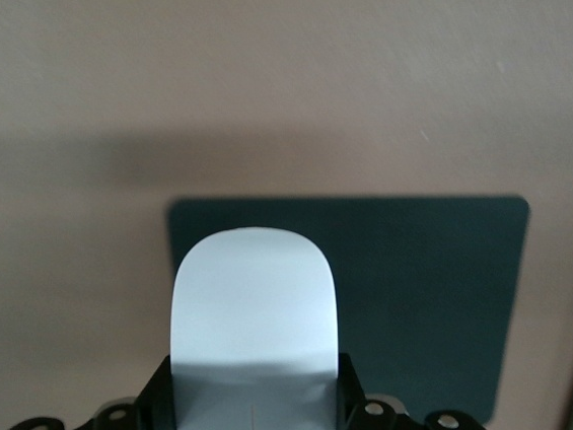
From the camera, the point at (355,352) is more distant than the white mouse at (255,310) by 0.109 metres.
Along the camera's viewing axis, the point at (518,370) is 0.253 metres out.
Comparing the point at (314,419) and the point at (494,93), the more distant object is the point at (494,93).
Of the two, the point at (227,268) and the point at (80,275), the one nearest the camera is the point at (227,268).
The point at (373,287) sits 0.235 metres from the camera.
